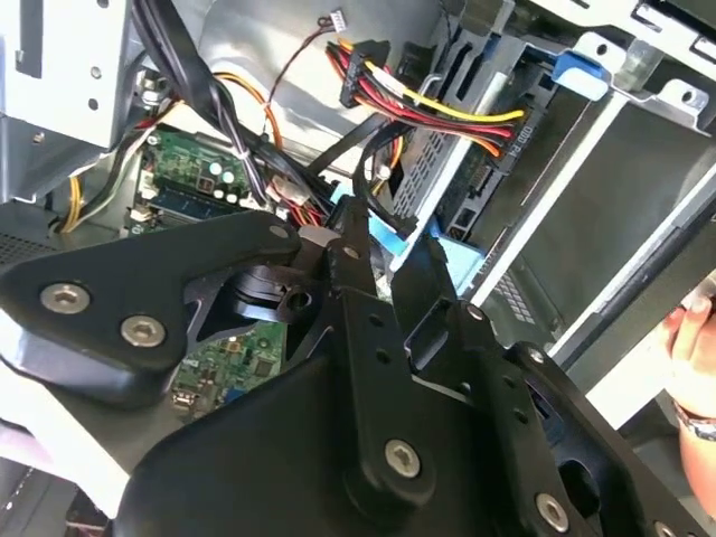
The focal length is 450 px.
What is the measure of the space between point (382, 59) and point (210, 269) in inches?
4.48

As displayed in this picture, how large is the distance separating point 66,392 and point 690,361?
0.459 m

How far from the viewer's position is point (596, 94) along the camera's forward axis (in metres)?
0.141

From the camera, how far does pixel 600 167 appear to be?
0.764 feet

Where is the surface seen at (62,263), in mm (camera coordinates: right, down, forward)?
(-47, 0, 71)

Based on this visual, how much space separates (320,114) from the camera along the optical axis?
30.1 centimetres

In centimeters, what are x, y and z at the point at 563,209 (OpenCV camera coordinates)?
(12.0, -3.3, 25.5)

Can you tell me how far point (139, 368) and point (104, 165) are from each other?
0.296 metres

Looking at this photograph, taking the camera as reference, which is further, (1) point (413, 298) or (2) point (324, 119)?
(2) point (324, 119)

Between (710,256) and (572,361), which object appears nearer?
(710,256)

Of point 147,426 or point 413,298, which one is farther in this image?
point 413,298

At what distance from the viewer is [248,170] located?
0.243 meters

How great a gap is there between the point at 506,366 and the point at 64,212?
34.2 cm

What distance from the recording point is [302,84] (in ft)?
0.950

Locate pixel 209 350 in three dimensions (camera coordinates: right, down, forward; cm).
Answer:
(-12.9, 7.5, 39.3)

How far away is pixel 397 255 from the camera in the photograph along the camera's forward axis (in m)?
0.159

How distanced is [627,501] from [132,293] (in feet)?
0.307

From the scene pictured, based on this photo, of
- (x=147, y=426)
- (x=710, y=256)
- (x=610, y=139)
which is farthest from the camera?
(x=610, y=139)

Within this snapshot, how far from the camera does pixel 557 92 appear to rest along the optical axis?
14.9 centimetres

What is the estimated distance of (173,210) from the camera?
288 mm

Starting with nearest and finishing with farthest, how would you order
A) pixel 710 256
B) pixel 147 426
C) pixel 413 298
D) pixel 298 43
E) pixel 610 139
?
pixel 147 426 → pixel 413 298 → pixel 710 256 → pixel 610 139 → pixel 298 43

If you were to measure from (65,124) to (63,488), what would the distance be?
0.283 meters

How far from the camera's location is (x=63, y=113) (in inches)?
5.50
